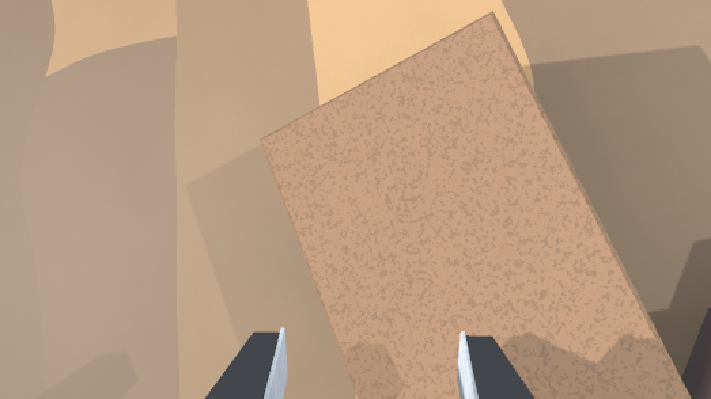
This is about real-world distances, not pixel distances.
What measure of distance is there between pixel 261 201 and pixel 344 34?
52 mm

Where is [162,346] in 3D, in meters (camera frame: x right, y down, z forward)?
(-0.057, 0.043, 0.183)

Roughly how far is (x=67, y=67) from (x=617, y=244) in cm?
17.8

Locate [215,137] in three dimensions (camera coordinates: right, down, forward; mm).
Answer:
(-42, -18, 185)

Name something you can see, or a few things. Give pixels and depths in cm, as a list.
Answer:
- box (472,247): 11.9 cm

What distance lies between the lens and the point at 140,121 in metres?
0.195

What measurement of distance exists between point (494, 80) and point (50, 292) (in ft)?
0.514

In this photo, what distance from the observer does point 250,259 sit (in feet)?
0.578

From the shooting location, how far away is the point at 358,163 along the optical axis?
0.129 metres

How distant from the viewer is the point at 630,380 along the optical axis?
0.107 metres

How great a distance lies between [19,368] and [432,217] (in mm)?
155

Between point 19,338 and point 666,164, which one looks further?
point 19,338

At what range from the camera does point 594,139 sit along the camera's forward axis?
5.82 inches

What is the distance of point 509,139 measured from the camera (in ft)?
0.390

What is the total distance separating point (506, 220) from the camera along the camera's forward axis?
0.384 ft

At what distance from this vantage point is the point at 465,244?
119mm

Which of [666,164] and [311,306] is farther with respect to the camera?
[311,306]

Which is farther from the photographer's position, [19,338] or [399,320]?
[19,338]
